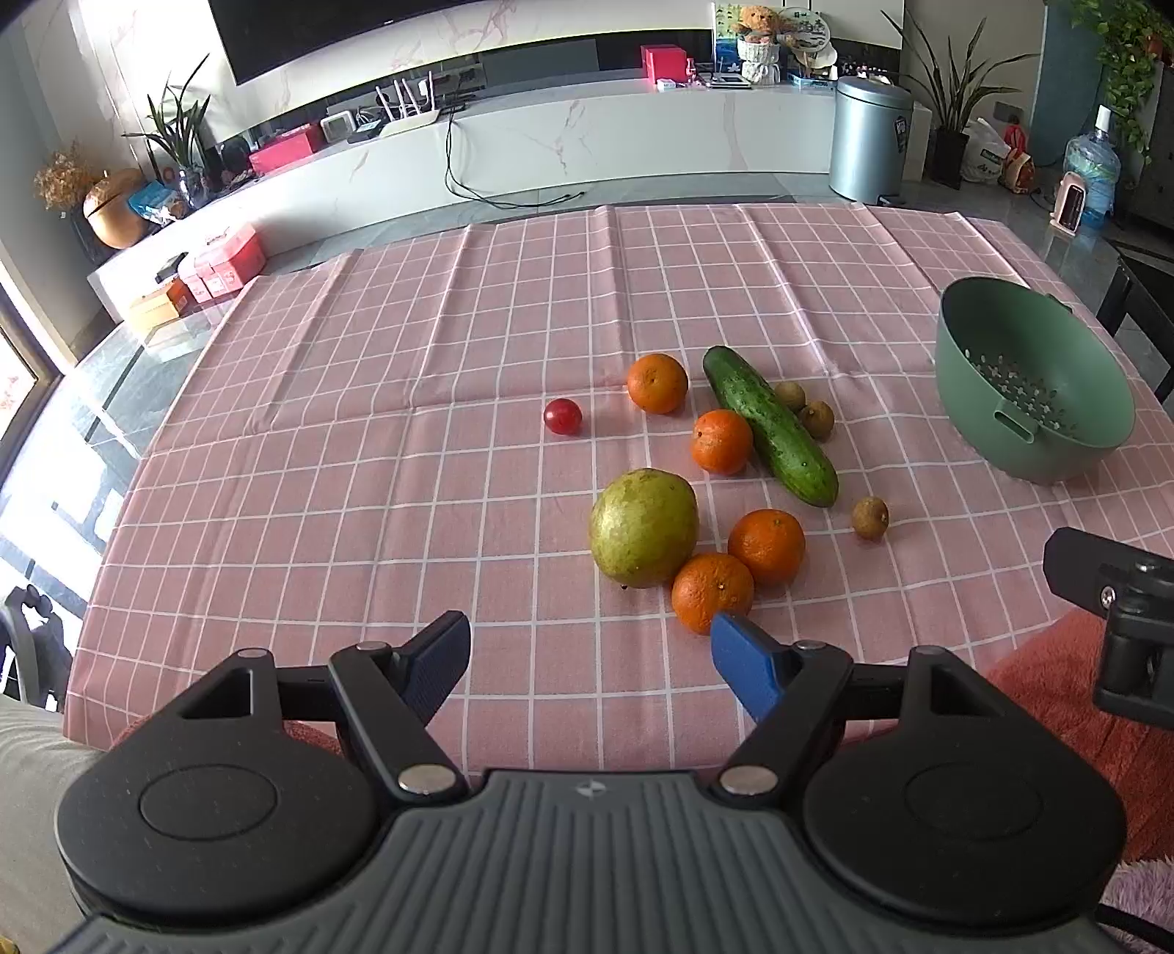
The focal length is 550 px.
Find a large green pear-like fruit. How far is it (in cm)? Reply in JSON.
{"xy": [646, 514], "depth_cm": 29.3}
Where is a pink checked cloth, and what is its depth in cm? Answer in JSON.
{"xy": [356, 468], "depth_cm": 41.7}
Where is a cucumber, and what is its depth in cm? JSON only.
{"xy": [784, 445], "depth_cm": 34.1}
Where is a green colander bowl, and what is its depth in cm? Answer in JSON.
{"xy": [1029, 385], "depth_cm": 38.4}
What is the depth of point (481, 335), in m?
0.500
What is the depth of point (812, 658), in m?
0.094
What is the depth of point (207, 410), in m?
0.502
